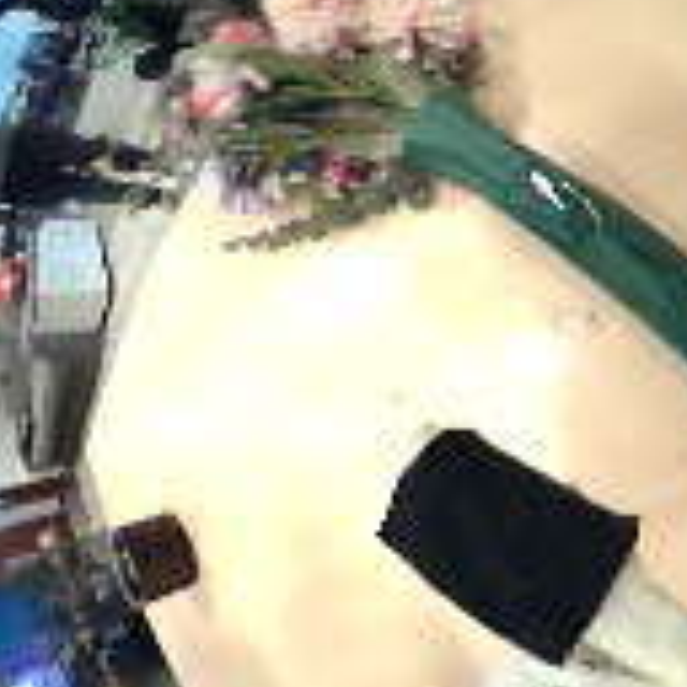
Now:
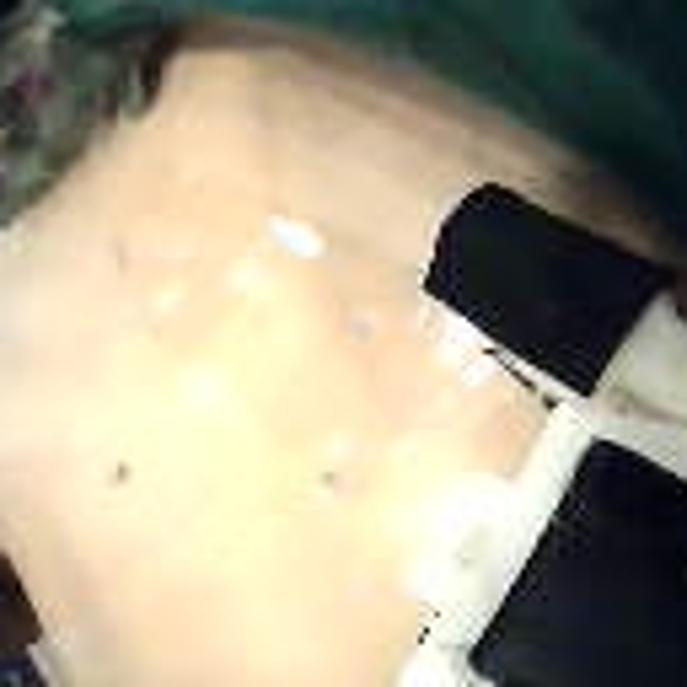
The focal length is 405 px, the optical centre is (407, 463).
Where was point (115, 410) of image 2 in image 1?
[399, 355]
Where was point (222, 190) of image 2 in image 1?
[484, 259]
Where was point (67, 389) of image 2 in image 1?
[346, 348]
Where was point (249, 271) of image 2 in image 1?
[500, 292]
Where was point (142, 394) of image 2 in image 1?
[425, 345]
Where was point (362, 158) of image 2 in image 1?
[547, 256]
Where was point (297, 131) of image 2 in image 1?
[520, 241]
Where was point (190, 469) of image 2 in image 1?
[456, 377]
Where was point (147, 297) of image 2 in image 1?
[434, 300]
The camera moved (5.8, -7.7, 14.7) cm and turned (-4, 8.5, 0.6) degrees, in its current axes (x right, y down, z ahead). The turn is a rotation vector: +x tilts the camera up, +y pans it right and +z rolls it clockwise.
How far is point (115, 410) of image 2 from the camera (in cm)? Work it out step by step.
In image 1: (399, 355)
Lens distortion: too large to triangulate
Depth ≈ 12.6 cm
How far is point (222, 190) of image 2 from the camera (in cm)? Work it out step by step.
In image 1: (484, 259)
Lens distortion: too large to triangulate
Depth ≈ 8.2 cm
